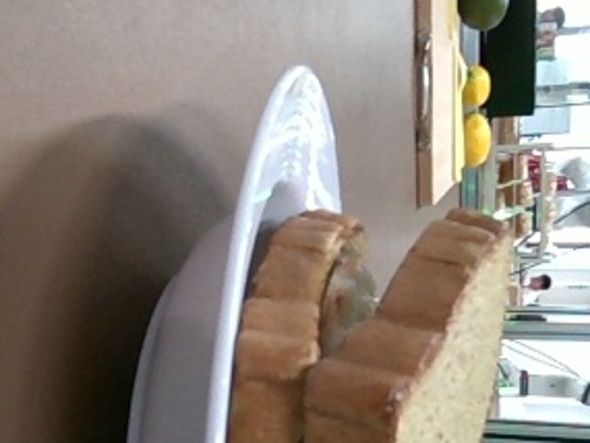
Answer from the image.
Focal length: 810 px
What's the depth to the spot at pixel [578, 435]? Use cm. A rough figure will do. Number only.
145
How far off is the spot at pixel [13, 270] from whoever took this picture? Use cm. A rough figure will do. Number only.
16
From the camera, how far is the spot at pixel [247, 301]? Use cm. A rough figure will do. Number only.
18
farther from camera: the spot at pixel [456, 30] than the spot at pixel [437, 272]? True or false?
true
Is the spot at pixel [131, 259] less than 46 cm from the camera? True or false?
true
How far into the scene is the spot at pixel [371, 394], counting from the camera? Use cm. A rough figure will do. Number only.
15
